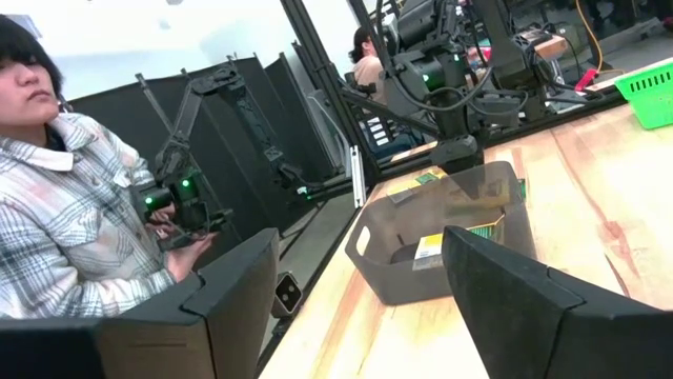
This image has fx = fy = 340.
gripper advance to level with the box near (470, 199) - 30.8 centimetres
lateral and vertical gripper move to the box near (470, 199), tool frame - right 16.2 centimetres, down 10.7 centimetres
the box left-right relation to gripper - right
